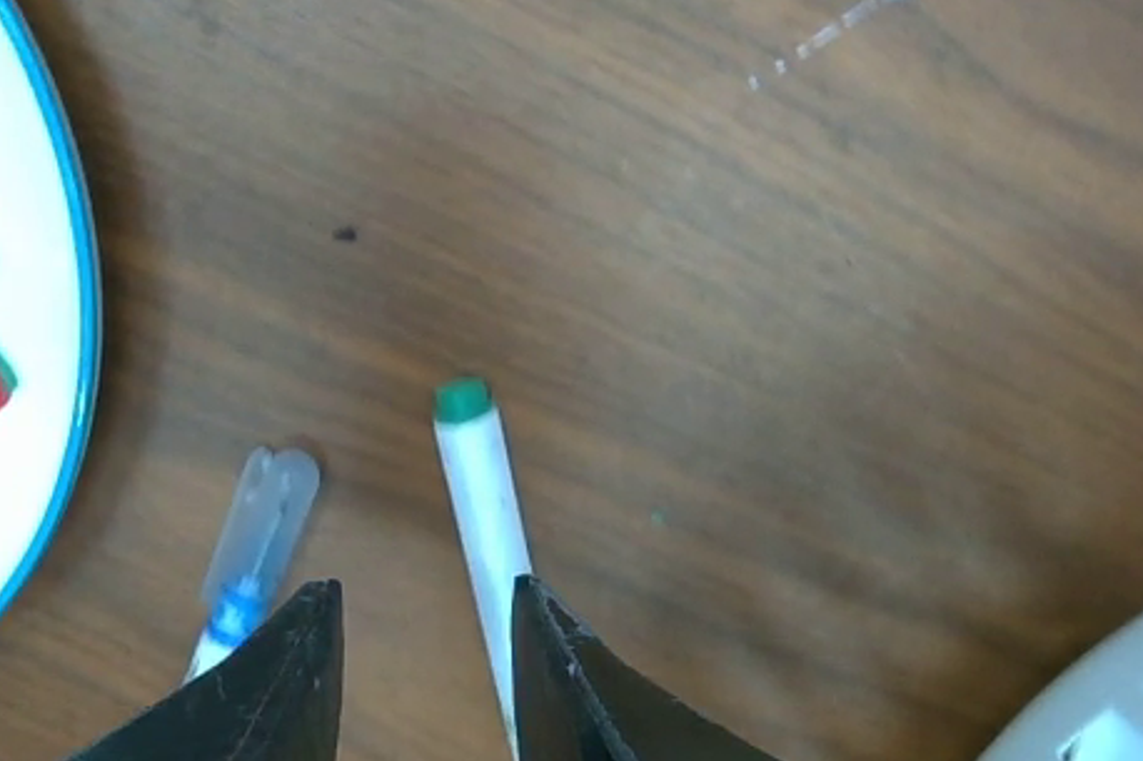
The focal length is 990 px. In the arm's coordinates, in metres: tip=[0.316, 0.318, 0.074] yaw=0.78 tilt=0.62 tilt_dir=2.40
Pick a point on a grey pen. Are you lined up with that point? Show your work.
Grey pen: at (263, 527)
Going straight down, the gripper lands at: (437, 490)
Gap right in the picture: about -0.038 m
Gap up in the picture: about -0.007 m
Picture right, in the arm's axes = (cos(yaw), sin(yaw)) = (cos(0.78), sin(0.78)) = (0.711, 0.703)
Picture up, in the arm's axes = (-sin(yaw), cos(yaw)) = (-0.703, 0.711)
Move = gap right * picture right + gap up * picture up = -0.038 * (0.711, 0.703) + (-0.007) * (-0.703, 0.711) = (-0.022, -0.032) m
New position = tip + move = (0.316, 0.318) + (-0.022, -0.032) = (0.294, 0.286) m
Distance to move = sqrt((-0.022)^2 + (-0.032)^2) = 0.039 m
Lined up (within 0.02 m)? 0.039 >= 0.02, so no
